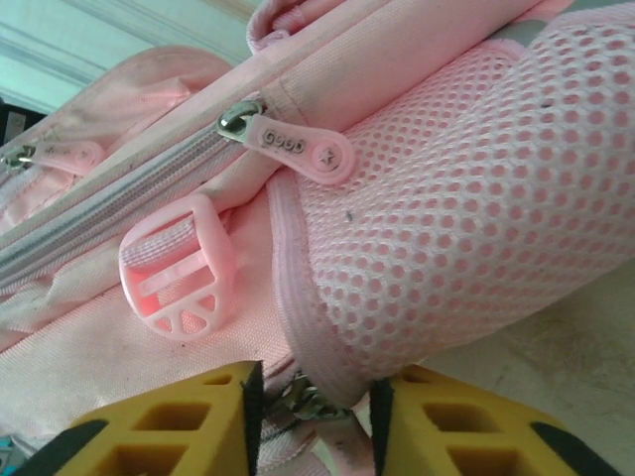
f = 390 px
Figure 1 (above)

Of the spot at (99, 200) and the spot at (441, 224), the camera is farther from the spot at (99, 200).
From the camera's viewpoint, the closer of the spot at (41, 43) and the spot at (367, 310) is the spot at (367, 310).
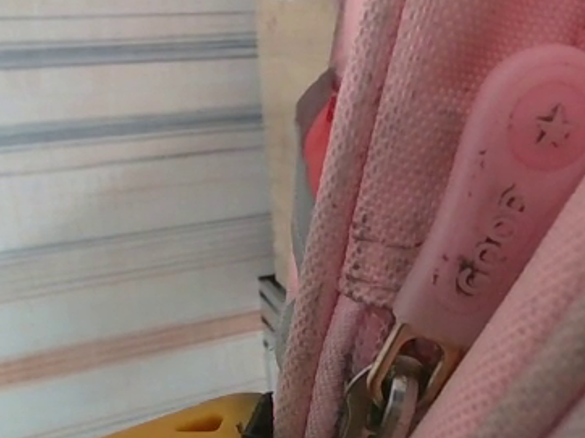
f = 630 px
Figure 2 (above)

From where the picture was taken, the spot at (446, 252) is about 7 cm away.
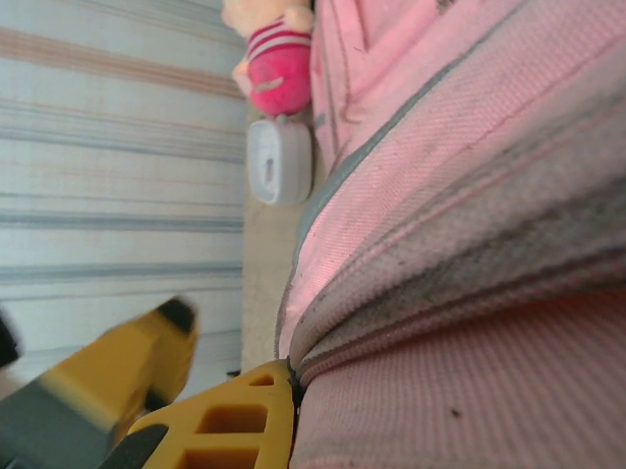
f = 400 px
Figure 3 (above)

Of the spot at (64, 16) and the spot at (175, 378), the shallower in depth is the spot at (175, 378).
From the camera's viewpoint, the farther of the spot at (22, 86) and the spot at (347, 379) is the spot at (22, 86).
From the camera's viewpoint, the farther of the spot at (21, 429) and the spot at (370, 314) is the spot at (21, 429).
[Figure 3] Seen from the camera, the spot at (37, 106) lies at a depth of 53 cm.
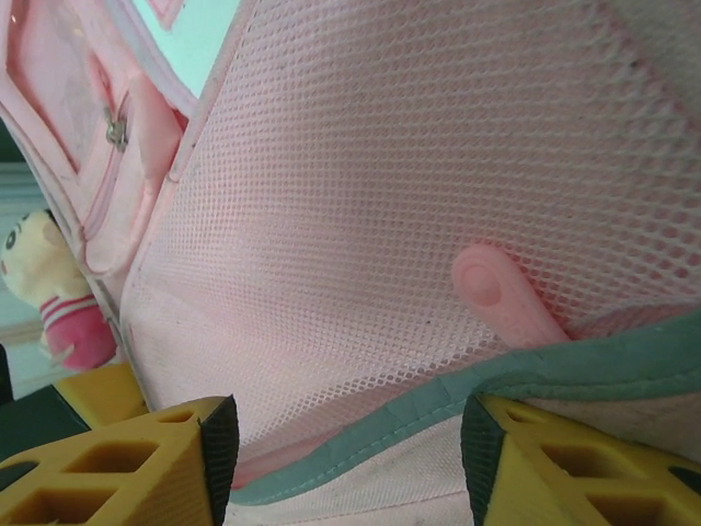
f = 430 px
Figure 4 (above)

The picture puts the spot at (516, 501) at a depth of 7 cm.
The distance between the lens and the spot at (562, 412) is 8 cm.
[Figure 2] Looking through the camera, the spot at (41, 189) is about 63 cm away.
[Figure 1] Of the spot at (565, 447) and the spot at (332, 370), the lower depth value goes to the spot at (565, 447).
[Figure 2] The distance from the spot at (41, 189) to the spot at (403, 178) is 61 cm.
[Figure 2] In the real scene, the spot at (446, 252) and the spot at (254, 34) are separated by 62 cm, point to point.
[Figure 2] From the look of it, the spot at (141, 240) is 67 cm from the camera.
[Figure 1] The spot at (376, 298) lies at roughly 7 cm from the camera.
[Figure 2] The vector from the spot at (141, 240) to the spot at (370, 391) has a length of 61 cm.
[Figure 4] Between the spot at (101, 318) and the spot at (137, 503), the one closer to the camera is the spot at (137, 503).
